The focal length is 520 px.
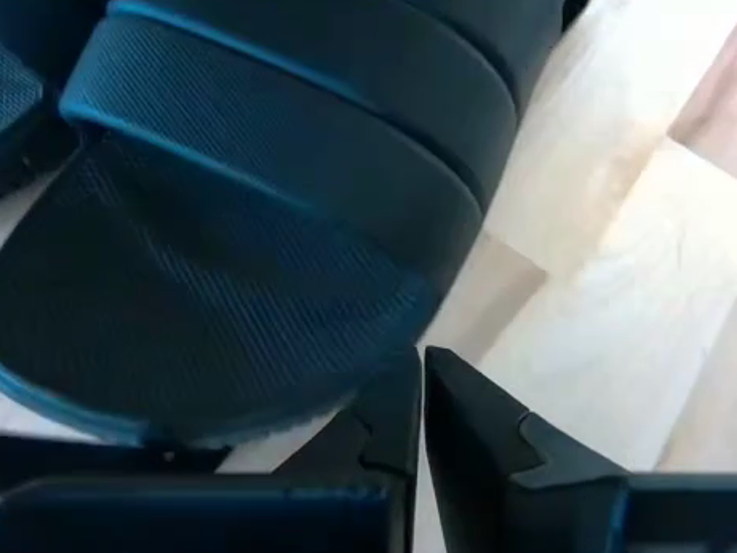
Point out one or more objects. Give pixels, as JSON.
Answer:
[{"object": "black slide", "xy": [251, 213]}]

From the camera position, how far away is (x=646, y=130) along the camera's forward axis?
186 mm

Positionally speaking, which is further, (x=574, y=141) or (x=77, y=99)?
(x=574, y=141)

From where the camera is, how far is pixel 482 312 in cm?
15.6

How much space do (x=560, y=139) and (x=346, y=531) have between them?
17.5cm

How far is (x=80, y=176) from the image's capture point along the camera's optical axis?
12.0 centimetres

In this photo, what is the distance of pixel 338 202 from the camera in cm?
10.6

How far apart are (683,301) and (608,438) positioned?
0.176ft

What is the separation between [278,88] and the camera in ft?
0.347

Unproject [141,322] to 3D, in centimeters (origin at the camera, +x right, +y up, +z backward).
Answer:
(-4.7, -0.9, -10.7)

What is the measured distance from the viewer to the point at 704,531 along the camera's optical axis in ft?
0.114

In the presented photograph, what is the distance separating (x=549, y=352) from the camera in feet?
0.502

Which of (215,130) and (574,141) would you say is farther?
(574,141)

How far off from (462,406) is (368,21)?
81 mm

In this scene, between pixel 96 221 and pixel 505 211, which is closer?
pixel 96 221

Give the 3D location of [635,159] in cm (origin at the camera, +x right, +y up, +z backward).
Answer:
(9.5, 4.2, -18.1)

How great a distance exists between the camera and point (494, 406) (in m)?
0.075

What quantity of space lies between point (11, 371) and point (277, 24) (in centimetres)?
8.6
